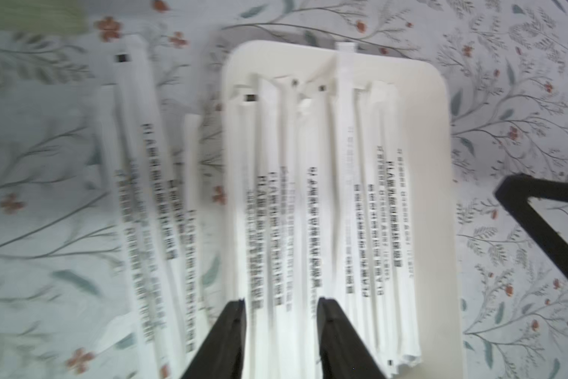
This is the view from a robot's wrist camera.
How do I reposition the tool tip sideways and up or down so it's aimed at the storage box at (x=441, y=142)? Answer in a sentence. Move 12.6 centimeters to the right and 1.3 centimeters up.
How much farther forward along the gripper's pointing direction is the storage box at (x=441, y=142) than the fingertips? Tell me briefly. Close to 13.2 centimeters.
